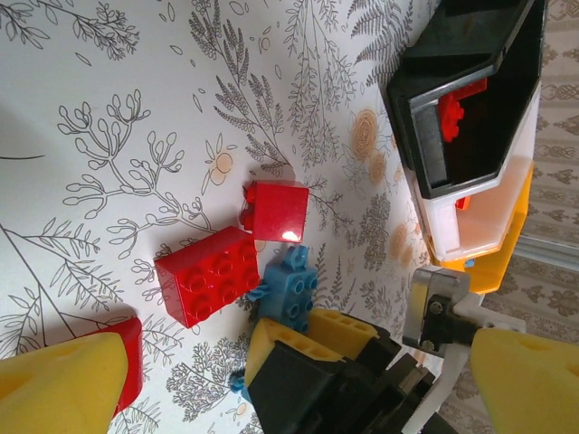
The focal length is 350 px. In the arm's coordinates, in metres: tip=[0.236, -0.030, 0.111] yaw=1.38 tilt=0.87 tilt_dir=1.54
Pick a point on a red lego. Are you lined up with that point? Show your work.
Red lego: at (204, 276)
Spot straight below the gripper: (126, 250)
Error right in the image ~ 0.024 m
Error up in the image ~ -0.016 m
Image right, in the arm's axes = (cos(yaw), sin(yaw)) = (cos(1.38), sin(1.38)) = (0.190, 0.982)
Image up, in the arm's axes = (-sin(yaw), cos(yaw)) = (-0.982, 0.190)
Move = error right * image right + error up * image up = 0.024 * (0.190, 0.982) + (-0.016) * (-0.982, 0.190) = (0.020, 0.021) m
New position = tip + move = (0.236, -0.030) + (0.020, 0.021) = (0.256, -0.009) m
Length of the move = sqrt(0.020**2 + 0.021**2) = 0.029 m
Lined up (within 0.02 m)? 0.029 >= 0.02, so no
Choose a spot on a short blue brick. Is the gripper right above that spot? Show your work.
Short blue brick: at (292, 280)
Spot straight below the gripper: (126, 250)
Error right in the image ~ 0.089 m
Error up in the image ~ -0.046 m
Image right, in the arm's axes = (cos(yaw), sin(yaw)) = (cos(1.38), sin(1.38)) = (0.190, 0.982)
Image up, in the arm's axes = (-sin(yaw), cos(yaw)) = (-0.982, 0.190)
Move = error right * image right + error up * image up = 0.089 * (0.190, 0.982) + (-0.046) * (-0.982, 0.190) = (0.062, 0.079) m
New position = tip + move = (0.236, -0.030) + (0.062, 0.079) = (0.298, 0.049) m
Length of the move = sqrt(0.062**2 + 0.079**2) = 0.100 m
Lined up (within 0.02 m)? 0.100 >= 0.02, so no
